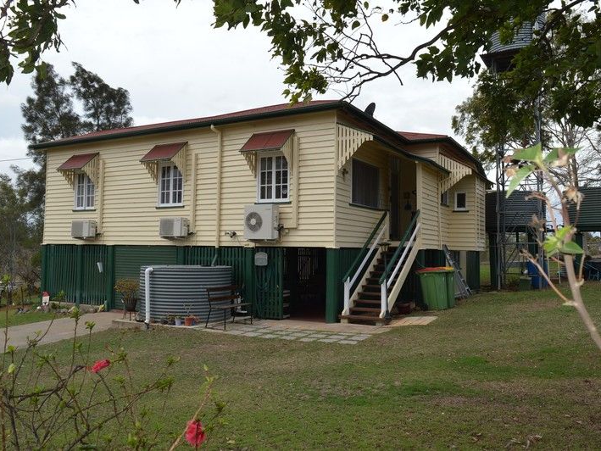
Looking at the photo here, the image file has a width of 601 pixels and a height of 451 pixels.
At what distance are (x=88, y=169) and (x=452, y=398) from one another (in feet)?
46.0

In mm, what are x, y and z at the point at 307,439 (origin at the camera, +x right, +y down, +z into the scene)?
(59, 1900, 4682)

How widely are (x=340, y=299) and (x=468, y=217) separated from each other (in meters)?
6.90

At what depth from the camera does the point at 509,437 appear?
181 inches

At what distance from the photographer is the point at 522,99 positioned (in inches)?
369

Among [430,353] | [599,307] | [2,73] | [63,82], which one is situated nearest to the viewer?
[2,73]

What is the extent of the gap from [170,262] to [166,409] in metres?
9.74

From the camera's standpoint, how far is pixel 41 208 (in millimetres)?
37847

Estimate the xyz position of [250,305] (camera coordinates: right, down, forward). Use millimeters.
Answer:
(-1288, 2060, 13531)

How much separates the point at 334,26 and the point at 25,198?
38476 mm

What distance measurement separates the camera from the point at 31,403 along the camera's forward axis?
264 cm

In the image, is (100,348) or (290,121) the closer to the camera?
(100,348)

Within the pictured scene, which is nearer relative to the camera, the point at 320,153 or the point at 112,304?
the point at 320,153

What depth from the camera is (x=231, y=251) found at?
46.0 feet

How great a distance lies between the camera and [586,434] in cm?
466

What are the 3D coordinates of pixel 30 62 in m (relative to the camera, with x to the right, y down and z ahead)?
(-2.13, -1.29, 4.12)

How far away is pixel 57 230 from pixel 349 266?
34.1 feet

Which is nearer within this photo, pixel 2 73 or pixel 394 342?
pixel 2 73

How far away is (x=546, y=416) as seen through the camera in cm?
514

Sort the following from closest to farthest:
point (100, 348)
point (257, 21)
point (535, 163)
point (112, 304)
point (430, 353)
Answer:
point (535, 163) < point (257, 21) < point (430, 353) < point (100, 348) < point (112, 304)

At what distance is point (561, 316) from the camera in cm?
1097

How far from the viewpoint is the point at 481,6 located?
6.55 meters

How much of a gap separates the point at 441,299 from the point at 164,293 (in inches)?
276
